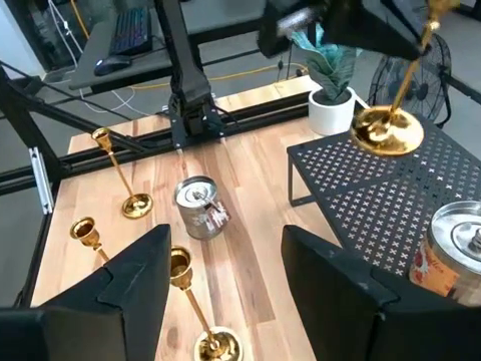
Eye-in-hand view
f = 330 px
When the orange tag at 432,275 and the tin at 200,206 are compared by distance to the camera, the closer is the orange tag.
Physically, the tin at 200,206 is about 11.3cm in length.
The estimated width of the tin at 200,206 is 7.5cm.
